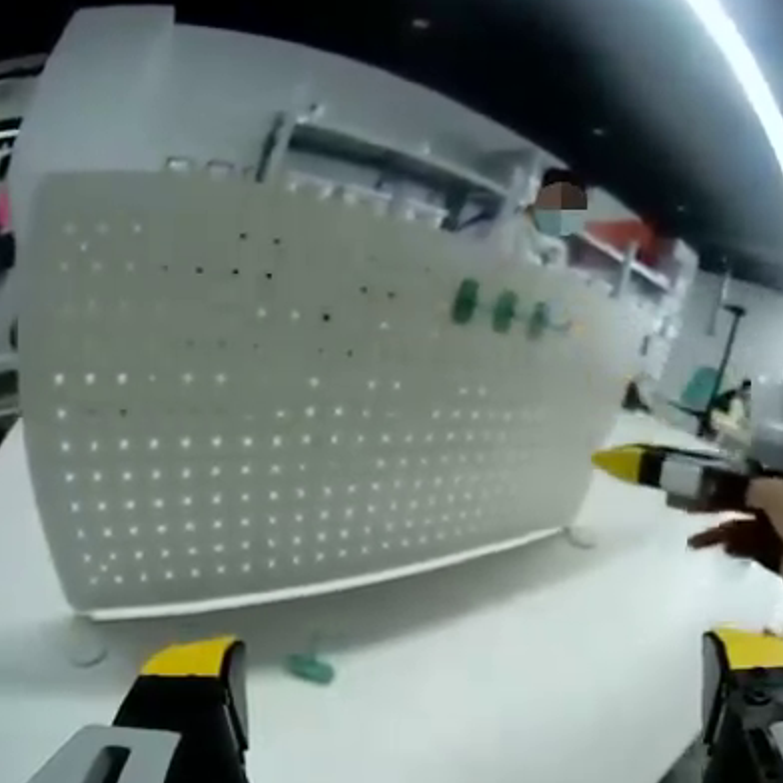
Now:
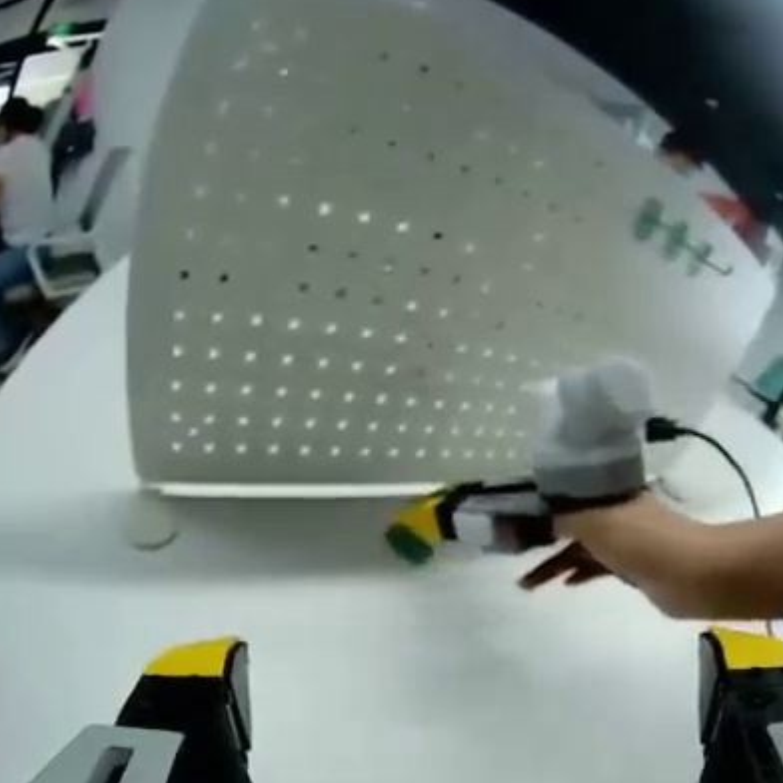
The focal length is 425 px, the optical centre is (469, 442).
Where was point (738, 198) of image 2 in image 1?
[640, 219]
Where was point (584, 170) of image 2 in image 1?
[381, 277]
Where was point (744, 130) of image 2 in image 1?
[635, 151]
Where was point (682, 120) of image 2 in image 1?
[573, 154]
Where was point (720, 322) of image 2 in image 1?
[584, 371]
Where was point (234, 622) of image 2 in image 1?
hidden
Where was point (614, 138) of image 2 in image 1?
[408, 235]
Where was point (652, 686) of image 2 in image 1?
[550, 741]
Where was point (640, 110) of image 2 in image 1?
[528, 153]
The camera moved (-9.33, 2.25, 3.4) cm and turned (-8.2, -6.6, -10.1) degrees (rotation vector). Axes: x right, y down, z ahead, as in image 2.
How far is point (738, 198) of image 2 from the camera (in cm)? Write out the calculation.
Same point in image 1: (640, 219)
Lens distortion: too large to triangulate
Estimated depth ≈ 320.0 cm
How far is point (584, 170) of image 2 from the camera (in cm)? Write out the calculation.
Same point in image 1: (381, 277)
Lens distortion: too large to triangulate
Estimated depth ≈ 26.4 cm
